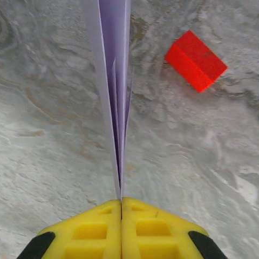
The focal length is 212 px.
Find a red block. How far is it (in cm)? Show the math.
Pixel: (195, 60)
Opposite edges: (175, 42), (215, 82)
Size in the image = √((215 - 175)² + (82 - 42)²) = 57 px
Real size ≈ 6.0 cm
Distance = focal length × real size / size in the image = 212 × 6.0 / 57 = 22.3 cm
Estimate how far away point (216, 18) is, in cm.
27.5
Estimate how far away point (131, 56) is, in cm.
24.7
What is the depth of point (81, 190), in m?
0.21
